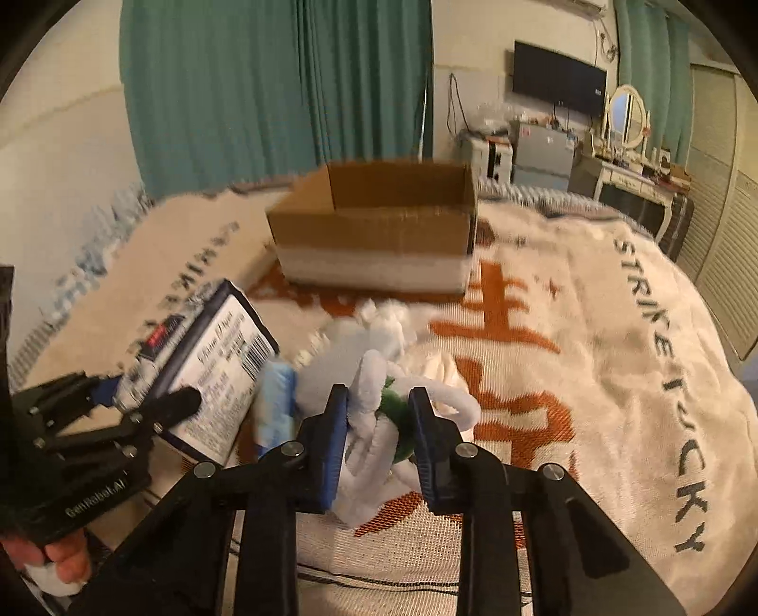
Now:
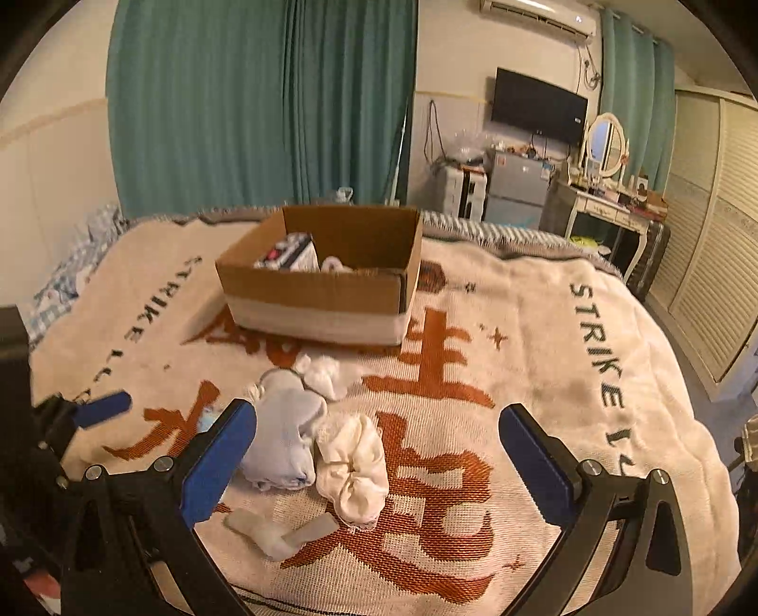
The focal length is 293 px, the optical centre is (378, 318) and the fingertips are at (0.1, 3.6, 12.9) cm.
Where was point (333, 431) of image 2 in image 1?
[417, 370]
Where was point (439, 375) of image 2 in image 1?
[504, 321]
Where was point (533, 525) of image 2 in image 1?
[609, 470]
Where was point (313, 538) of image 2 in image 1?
[394, 496]
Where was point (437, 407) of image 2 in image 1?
[509, 351]
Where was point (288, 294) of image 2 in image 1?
[349, 239]
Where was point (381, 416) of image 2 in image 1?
[455, 360]
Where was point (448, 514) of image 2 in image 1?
[537, 455]
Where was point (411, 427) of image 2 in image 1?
[487, 371]
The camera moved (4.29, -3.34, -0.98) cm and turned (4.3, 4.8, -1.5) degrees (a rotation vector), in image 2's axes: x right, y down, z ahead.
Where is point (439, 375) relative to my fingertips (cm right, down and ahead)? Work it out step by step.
Same point in image 1: (504, 321)
Lens distortion: too large to triangulate
Depth ≈ 31.2 cm
Right of the camera ≈ 6.7 cm
Down from the camera ≈ 6.2 cm
Offset = (right, down, depth) − fingertips = (6.7, 6.2, 31.2) − (0.1, 3.6, 12.9) = (6.6, 2.6, 18.3) cm
Between the fingers? no
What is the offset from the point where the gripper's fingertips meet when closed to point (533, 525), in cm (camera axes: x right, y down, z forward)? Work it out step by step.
Same point in image 1: (609, 470)
Lens distortion: too large to triangulate
Depth ≈ 16.9 cm
Right of the camera ≈ 12.7 cm
Down from the camera ≈ 17.0 cm
Offset = (right, down, depth) − fingertips = (12.7, 17.0, 16.9) − (0.1, 3.6, 12.9) = (12.6, 13.4, 4.0) cm
Between the fingers? no
